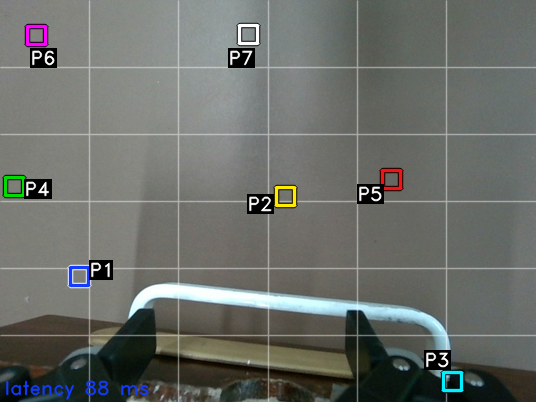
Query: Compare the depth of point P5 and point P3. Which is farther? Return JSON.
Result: {"estimate": "point P5"}
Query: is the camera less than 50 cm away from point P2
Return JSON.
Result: {"estimate": true}
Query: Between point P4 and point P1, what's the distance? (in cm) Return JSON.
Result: {"estimate_cm": 11.9}
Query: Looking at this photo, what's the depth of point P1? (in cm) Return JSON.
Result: {"estimate_cm": 32.9}
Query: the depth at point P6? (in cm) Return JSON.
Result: {"estimate_cm": 34.5}
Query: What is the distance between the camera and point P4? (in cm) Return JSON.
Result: {"estimate_cm": 34.0}
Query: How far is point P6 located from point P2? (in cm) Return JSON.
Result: {"estimate_cm": 32.0}
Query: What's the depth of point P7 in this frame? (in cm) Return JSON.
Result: {"estimate_cm": 32.5}
